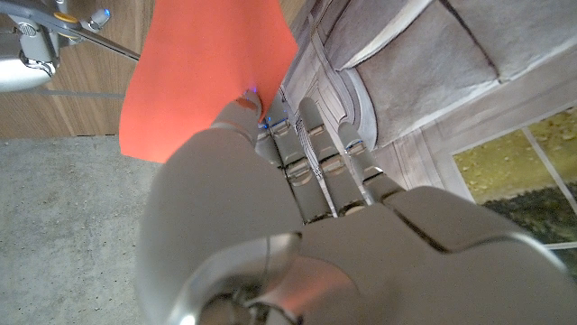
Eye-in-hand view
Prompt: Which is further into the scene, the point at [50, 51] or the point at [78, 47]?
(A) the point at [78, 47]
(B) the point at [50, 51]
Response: A

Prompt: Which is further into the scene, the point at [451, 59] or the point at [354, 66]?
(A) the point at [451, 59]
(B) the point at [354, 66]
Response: B

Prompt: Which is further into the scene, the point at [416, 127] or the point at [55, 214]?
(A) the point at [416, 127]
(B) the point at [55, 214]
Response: B

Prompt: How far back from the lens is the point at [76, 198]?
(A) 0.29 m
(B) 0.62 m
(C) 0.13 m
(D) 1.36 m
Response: B

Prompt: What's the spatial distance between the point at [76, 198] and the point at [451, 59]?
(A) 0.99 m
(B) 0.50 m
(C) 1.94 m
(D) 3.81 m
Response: A

